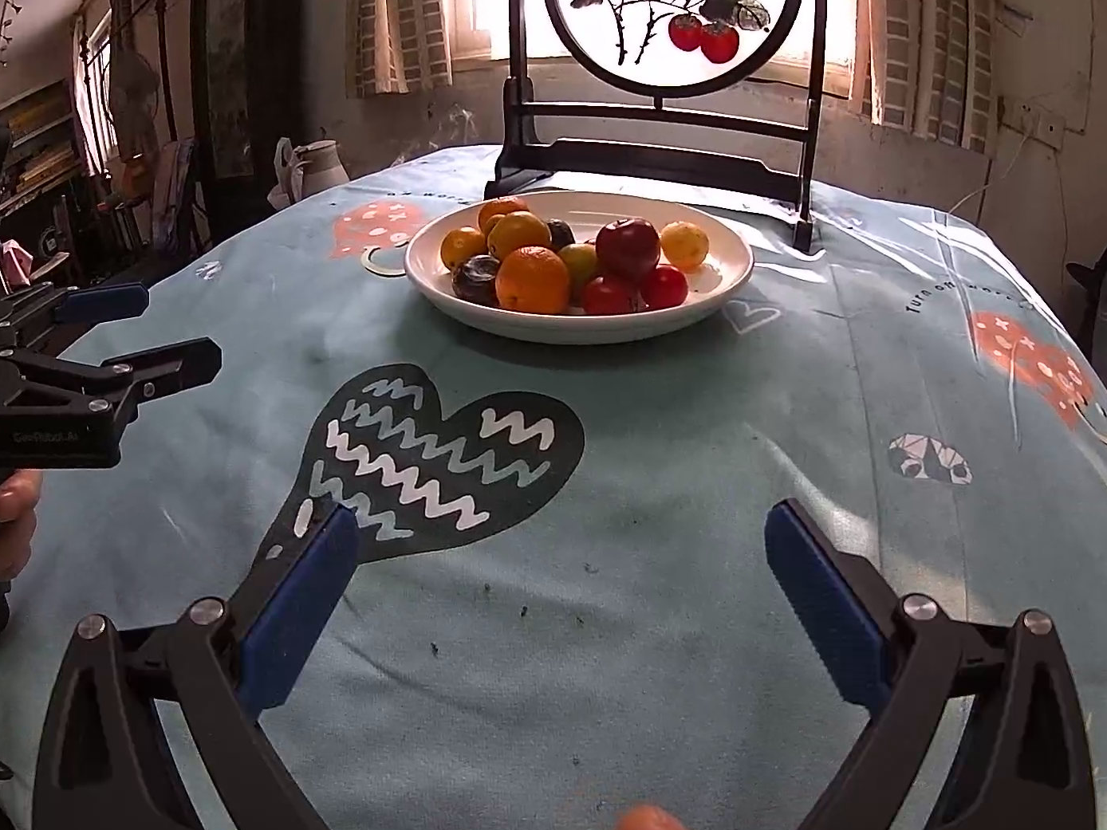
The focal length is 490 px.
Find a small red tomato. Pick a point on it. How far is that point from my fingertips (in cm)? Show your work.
Where the fingertips would meet: at (570, 501), depth ≈ 12.9 cm
Small red tomato: at (662, 290), depth ≈ 29.6 cm
Ahead = object depth - fingertip depth = 29.6 - 12.9 = 16.7 cm
Right of the fingertips ≈ 5.8 cm
Down from the fingertips ≈ -8.3 cm
Distance = √(ahead² + right² + down²) = √(16.7² + 5.8² + (-8.3)²) = 19.5 cm
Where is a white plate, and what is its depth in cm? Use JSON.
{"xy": [592, 204], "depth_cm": 45.1}
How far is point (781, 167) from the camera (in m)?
0.994
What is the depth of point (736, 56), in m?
0.401
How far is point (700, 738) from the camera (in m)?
0.115
